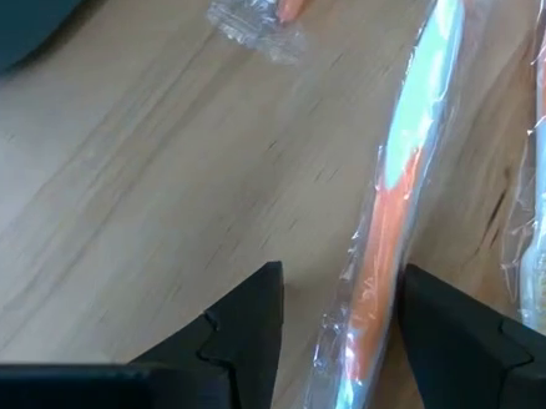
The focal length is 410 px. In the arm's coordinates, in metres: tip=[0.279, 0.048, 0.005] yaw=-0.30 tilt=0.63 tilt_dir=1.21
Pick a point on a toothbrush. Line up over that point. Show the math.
Toothbrush: at (413, 139)
Spot straight below the gripper: (335, 290)
Offset right in the image ≈ 0.023 m
Offset up in the image ≈ 0.044 m
Image right, in the arm's axes = (cos(yaw), sin(yaw)) = (cos(-0.30), sin(-0.30)) = (0.955, -0.296)
Image up, in the arm's axes = (-sin(yaw), cos(yaw)) = (0.296, 0.955)
Move = offset right · image right + offset up · image up = 0.023 · (0.955, -0.296) + 0.044 · (0.296, 0.955) = (0.035, 0.035) m
Target = tip + move = (0.279, 0.048) + (0.035, 0.035) = (0.314, 0.083) m
Distance to move = √(0.035² + 0.035²) = 0.049 m
Lined up to begin with (within 0.02 m)? 0.049 ≥ 0.02, so no
